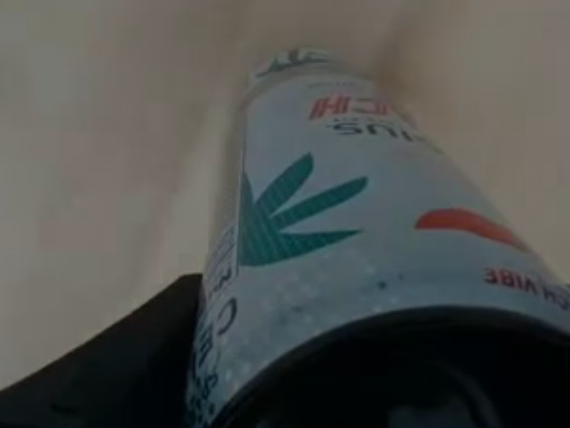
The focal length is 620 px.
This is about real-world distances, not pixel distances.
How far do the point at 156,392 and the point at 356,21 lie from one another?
16.2cm

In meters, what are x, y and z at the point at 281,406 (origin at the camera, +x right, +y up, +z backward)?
(0.000, -0.022, -0.070)

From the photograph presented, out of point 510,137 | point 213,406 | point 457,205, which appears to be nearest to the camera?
point 213,406

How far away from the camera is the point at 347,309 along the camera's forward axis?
0.228ft

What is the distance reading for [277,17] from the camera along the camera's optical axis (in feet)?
0.666

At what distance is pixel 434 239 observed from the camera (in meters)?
0.079

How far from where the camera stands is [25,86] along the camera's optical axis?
0.682ft

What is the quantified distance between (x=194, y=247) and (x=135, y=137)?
0.155 feet

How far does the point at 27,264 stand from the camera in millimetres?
236

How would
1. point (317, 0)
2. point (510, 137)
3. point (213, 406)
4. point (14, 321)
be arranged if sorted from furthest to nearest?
point (14, 321) > point (510, 137) > point (317, 0) > point (213, 406)

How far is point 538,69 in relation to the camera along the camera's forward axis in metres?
0.214

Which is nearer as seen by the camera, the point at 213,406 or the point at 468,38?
the point at 213,406

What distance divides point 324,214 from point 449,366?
0.095 feet

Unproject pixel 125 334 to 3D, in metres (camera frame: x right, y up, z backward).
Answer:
(-0.020, -0.015, -0.080)

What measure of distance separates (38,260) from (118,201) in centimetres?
3.9

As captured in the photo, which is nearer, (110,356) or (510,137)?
(110,356)

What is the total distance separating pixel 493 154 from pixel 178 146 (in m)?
0.117

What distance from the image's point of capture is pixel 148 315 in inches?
3.43

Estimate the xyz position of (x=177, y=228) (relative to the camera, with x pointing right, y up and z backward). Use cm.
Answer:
(-4.0, -0.5, -23.3)

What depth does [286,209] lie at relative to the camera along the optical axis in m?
0.095

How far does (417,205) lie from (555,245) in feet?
0.603

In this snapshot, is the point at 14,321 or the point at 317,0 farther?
the point at 14,321

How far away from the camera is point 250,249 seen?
90mm
